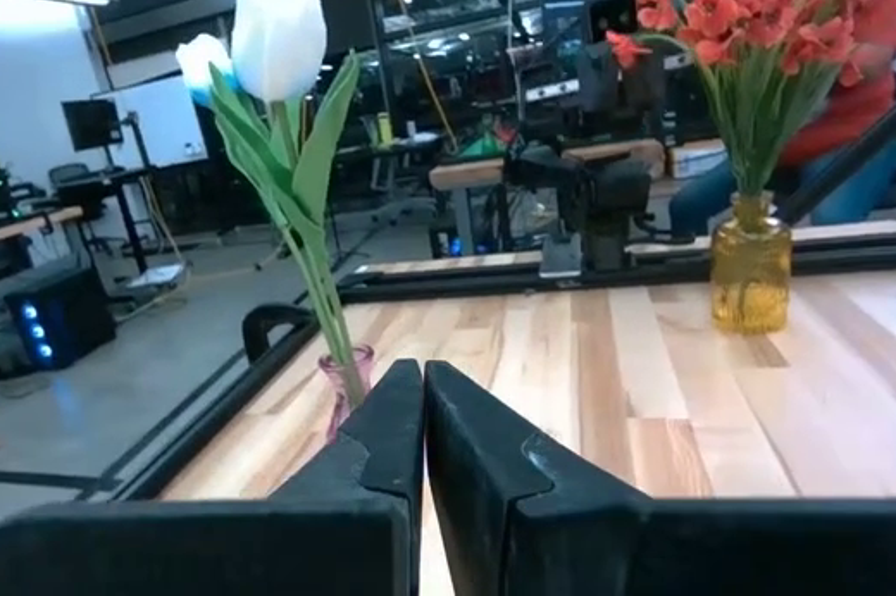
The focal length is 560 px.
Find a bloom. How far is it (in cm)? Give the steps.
Pixel: (278, 16)
Edges: (233, 39), (326, 39)
Apparent size = 326 - 233 = 93 px
Real size ≈ 3.5 cm
Distance from the camera = focal length × real size / apparent size = 560 × 3.5 / 93 = 21.1 cm
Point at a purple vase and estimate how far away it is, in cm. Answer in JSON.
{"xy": [360, 352], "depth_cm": 37.7}
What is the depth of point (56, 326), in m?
3.253
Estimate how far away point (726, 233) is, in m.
0.521
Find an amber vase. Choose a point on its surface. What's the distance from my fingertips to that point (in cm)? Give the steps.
Where the fingertips would meet: at (421, 389), depth ≈ 11.0 cm
Amber vase: at (752, 240), depth ≈ 50.2 cm
Forward = object depth - fingertip depth = 50.2 - 11.0 = 39.2 cm
Right of the fingertips ≈ 33.7 cm
Down from the fingertips ≈ -6.6 cm
Distance = √(forward² + right² + down²) = √(39.2² + 33.7² + (-6.6)²) = 52.1 cm
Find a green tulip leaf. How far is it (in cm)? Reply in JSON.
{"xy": [316, 159], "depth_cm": 25.5}
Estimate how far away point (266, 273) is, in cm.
447.1
